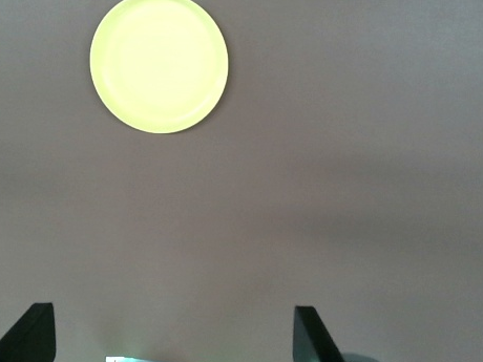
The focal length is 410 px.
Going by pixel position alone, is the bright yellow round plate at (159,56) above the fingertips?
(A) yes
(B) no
A
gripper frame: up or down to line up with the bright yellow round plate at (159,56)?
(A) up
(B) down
A
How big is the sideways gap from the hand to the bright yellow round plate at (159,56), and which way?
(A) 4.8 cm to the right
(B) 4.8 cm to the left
B
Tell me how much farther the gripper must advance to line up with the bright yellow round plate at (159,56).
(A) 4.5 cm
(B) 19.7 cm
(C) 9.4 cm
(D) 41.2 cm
D
